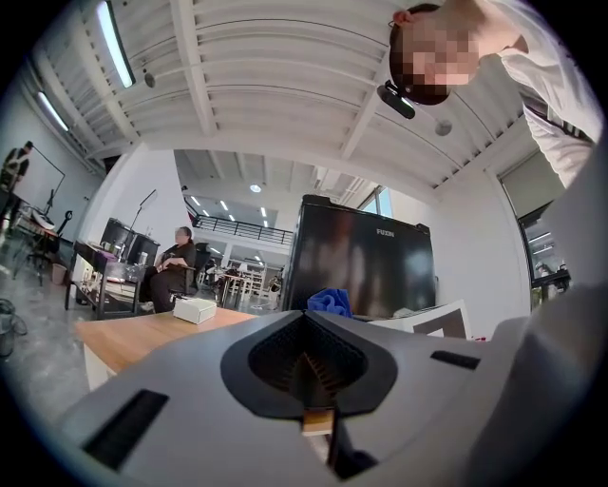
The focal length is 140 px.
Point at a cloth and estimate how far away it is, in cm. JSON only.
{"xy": [330, 301], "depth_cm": 22.6}
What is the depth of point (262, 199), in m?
5.566
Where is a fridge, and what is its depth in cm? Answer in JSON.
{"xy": [355, 261], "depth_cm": 29.2}
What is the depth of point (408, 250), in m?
0.324
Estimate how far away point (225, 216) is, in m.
5.635
